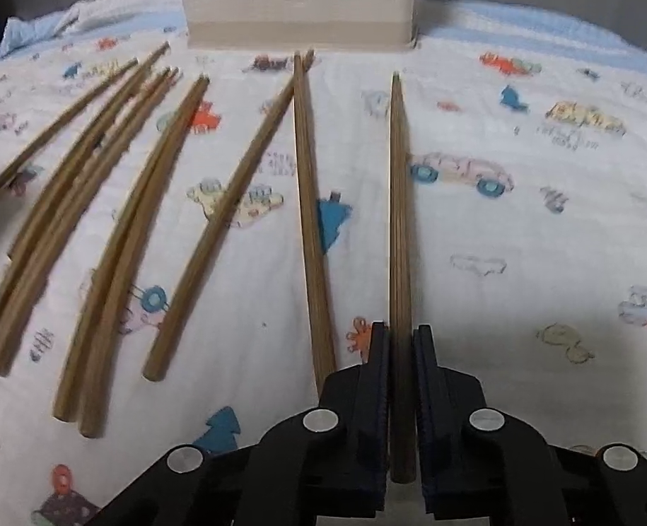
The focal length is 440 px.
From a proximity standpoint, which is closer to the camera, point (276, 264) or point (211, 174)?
point (276, 264)

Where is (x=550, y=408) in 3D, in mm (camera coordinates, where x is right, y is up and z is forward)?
(74, -51, 127)

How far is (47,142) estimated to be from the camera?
261mm

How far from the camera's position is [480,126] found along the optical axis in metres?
0.225

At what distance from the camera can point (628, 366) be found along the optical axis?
0.130 meters

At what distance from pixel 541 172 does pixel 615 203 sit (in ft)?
0.139

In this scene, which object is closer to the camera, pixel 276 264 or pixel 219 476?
pixel 219 476

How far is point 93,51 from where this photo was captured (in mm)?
361

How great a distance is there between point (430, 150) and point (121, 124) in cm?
19.8

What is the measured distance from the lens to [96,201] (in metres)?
0.213

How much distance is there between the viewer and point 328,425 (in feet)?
0.259

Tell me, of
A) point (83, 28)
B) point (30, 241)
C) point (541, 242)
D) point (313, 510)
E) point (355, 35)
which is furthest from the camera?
point (83, 28)

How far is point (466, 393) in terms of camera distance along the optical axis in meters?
0.092

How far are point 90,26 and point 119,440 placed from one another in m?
0.474

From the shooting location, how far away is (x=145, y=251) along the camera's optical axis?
0.188m

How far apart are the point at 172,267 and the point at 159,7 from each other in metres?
0.354

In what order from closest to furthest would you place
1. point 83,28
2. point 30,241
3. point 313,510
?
1. point 313,510
2. point 30,241
3. point 83,28

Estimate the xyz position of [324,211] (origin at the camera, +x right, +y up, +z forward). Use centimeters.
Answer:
(0.1, 2.3, 19.2)

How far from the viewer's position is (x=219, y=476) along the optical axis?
0.074m

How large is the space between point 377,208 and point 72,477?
170 mm

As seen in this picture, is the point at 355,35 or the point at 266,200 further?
the point at 355,35

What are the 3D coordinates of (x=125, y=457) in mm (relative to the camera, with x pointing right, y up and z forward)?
(-71, -68, 130)

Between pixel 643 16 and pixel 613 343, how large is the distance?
1.228 feet
